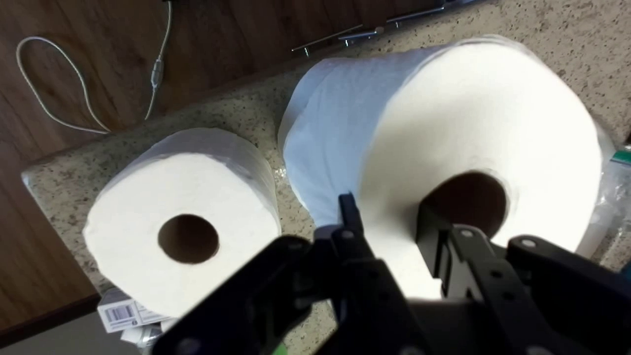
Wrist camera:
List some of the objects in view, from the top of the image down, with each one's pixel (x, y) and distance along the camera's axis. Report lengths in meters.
clear plastic bag: [607, 239]; 0.502 m
small white box: [117, 311]; 0.371 m

